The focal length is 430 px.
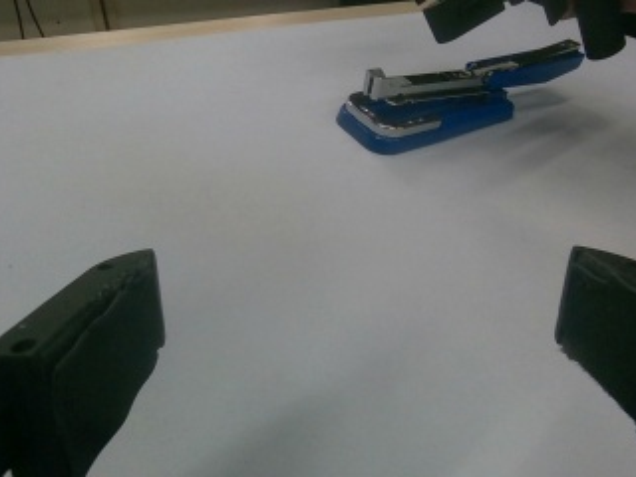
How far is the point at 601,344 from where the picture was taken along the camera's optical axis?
3.17 inches

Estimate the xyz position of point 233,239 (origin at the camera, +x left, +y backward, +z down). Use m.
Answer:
(0.040, -0.205, 0.000)

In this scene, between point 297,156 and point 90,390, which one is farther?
point 297,156

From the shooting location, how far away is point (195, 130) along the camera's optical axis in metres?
0.27

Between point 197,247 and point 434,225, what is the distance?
12.0 cm

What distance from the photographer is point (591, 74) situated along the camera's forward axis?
1.354 feet

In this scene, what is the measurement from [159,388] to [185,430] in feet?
0.06

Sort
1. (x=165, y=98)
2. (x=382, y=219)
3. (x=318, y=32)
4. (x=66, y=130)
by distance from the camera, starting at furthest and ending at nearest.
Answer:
(x=318, y=32) → (x=165, y=98) → (x=66, y=130) → (x=382, y=219)

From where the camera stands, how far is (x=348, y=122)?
283 millimetres

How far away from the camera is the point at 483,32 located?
0.47m

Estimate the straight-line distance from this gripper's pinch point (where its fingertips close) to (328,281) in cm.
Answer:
8.0

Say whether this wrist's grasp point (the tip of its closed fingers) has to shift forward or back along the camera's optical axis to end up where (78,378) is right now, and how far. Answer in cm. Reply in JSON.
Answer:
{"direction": "back", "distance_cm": 5.0}

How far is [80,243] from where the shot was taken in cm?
19.4

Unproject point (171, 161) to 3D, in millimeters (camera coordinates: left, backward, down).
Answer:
(83, -245, -44)

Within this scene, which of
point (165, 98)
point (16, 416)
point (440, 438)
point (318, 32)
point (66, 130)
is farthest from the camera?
point (318, 32)

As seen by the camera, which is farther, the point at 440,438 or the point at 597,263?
the point at 440,438

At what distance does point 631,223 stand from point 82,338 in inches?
11.12

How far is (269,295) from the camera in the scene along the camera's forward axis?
0.600ft

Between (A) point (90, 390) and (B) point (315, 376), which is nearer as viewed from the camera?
(A) point (90, 390)

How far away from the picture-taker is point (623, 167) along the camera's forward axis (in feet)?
0.95

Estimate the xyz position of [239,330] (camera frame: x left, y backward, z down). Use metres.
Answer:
(0.031, -0.169, 0.036)

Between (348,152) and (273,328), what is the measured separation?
0.14 metres

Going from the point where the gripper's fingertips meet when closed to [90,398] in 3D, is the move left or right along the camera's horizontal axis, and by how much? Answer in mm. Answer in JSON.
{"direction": "left", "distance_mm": 44}

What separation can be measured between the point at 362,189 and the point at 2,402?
204 millimetres

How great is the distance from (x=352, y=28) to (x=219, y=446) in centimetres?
41.5

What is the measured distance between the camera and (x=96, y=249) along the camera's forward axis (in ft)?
0.63

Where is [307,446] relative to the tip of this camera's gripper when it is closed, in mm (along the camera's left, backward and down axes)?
(13, -26, 60)
